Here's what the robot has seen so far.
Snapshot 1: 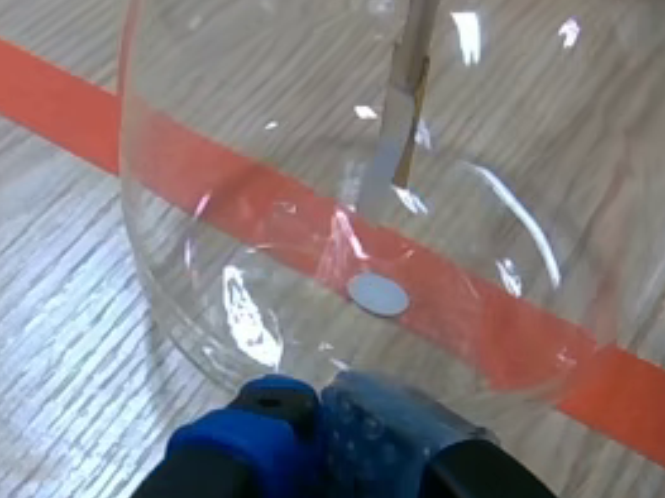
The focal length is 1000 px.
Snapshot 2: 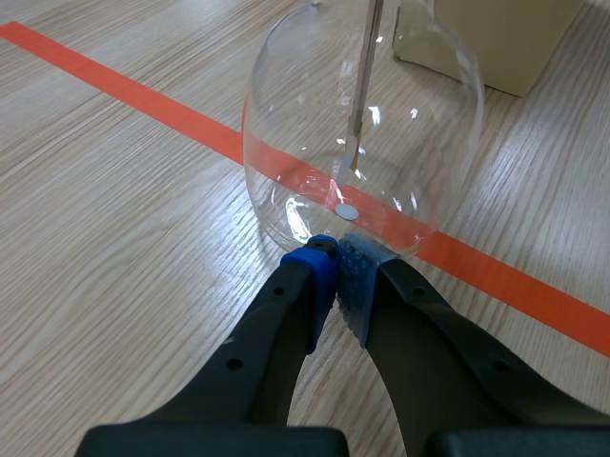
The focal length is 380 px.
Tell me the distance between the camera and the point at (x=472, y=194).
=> 201 mm.
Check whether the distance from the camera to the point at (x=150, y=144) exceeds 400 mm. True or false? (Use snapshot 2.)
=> False.
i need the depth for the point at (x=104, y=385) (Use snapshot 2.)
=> 145 mm.
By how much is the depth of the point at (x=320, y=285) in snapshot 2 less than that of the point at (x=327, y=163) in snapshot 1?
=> 112 mm.
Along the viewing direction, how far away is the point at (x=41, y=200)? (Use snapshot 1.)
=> 207 mm.
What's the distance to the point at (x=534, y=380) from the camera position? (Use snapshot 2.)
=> 76 mm.
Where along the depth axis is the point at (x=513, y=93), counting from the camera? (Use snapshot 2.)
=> 247 mm.
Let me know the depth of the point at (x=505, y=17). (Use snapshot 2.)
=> 218 mm.
